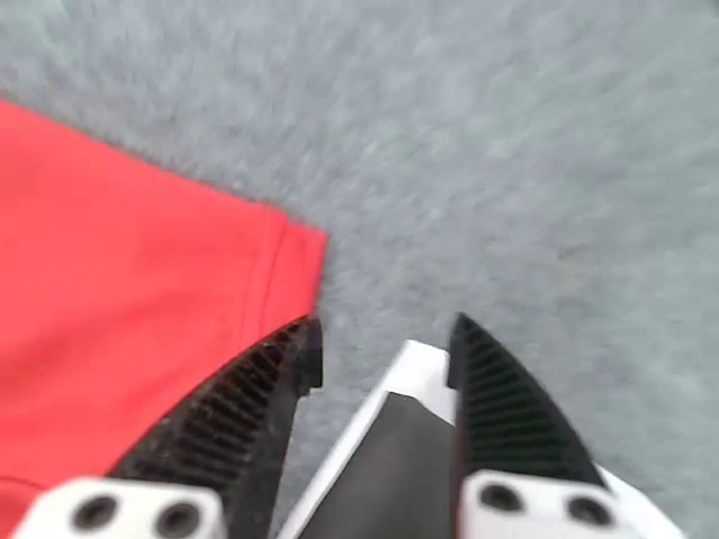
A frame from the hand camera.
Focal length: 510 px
Q: Which object, the red shirt at (136, 293) or the surface at (699, 469), has more distance to the camera?
A: surface at (699, 469)
Q: Estimate the true distance between the surface at (228, 88) and the red shirt at (136, 293). [inches] Just the number.
A: 3.5
Q: What's the camera's distance to the surface at (569, 207)? [inches] Just the number.
A: 9.7
Q: Can you tell how far the surface at (189, 52) is from the camera? [inches] Just the number.
A: 7.7
Q: Need the camera-distance difference: the surface at (91, 259) minus the surface at (202, 500). [inches] Just the number.
A: 4.7
Q: What's the distance between the surface at (189, 52) and the surface at (413, 387)? [inches] Just the number.
A: 6.3
